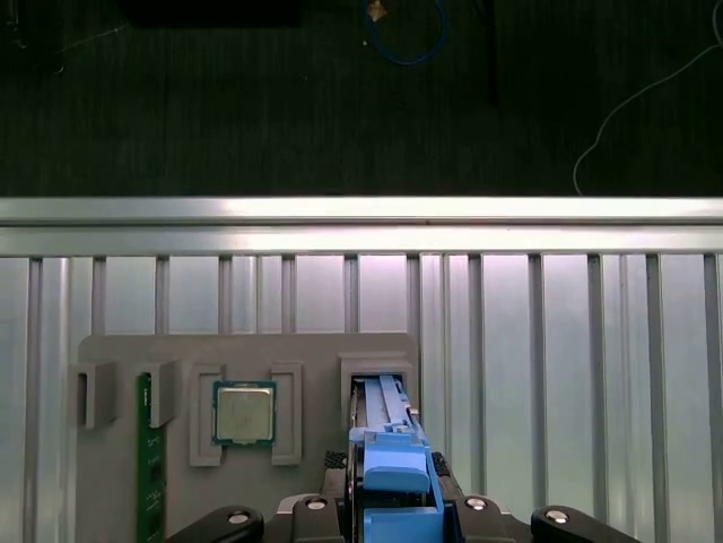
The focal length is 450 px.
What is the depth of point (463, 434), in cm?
28.2
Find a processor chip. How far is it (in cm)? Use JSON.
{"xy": [244, 413], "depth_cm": 25.7}
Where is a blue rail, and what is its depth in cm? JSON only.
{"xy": [390, 476], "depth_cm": 11.9}
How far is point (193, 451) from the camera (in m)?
0.26
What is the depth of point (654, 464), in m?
0.29
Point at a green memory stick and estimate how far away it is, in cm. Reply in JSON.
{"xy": [142, 454], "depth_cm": 24.5}
